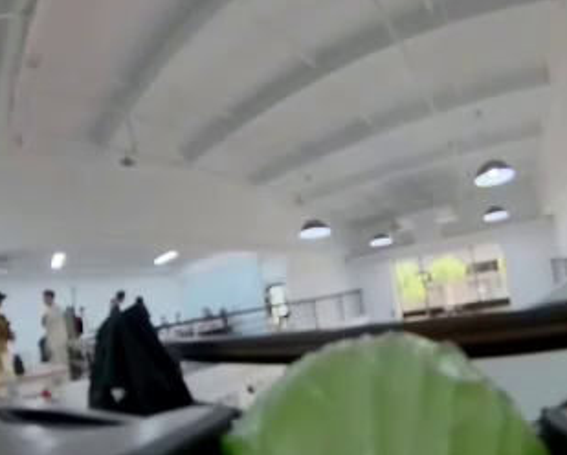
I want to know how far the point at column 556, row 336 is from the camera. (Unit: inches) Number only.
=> 10.7
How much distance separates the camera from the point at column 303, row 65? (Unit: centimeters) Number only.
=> 389.7
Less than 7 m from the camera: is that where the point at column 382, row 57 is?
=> Yes.
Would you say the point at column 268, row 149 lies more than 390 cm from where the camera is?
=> Yes.
